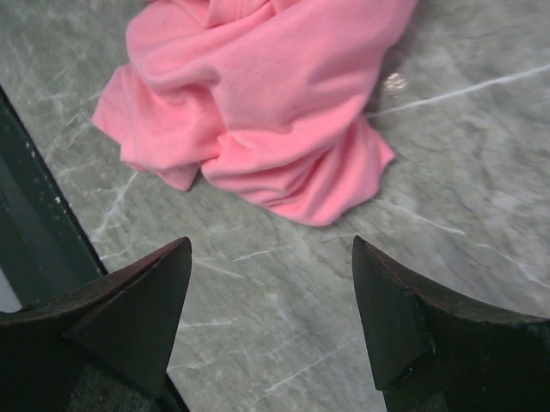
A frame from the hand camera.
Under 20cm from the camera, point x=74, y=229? No
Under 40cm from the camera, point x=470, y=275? Yes
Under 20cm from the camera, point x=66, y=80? No
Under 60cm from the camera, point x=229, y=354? Yes
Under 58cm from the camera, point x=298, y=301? Yes
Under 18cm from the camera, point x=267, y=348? No
